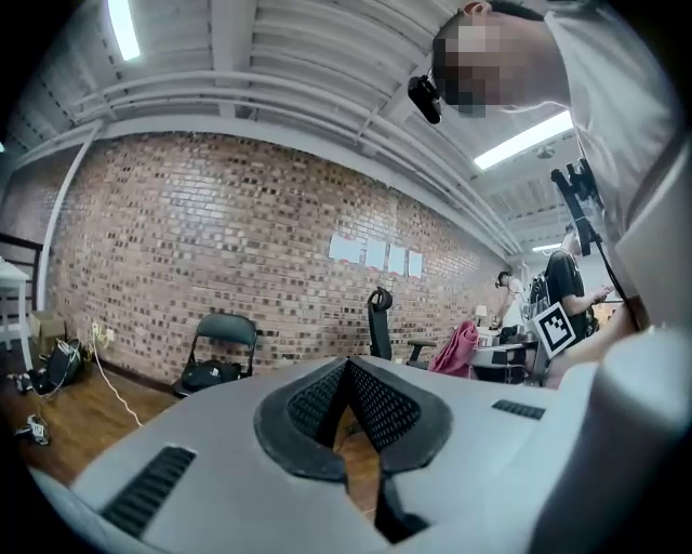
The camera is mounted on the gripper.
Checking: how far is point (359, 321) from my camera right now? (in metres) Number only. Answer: 1.49
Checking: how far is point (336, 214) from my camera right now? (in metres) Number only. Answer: 1.47
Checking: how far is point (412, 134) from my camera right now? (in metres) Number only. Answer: 1.51
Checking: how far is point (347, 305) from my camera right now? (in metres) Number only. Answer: 1.46
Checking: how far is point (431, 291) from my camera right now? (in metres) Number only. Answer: 1.92
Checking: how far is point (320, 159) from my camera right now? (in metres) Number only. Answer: 1.44
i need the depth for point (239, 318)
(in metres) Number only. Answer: 1.04
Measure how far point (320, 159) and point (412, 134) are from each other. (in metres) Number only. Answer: 1.17
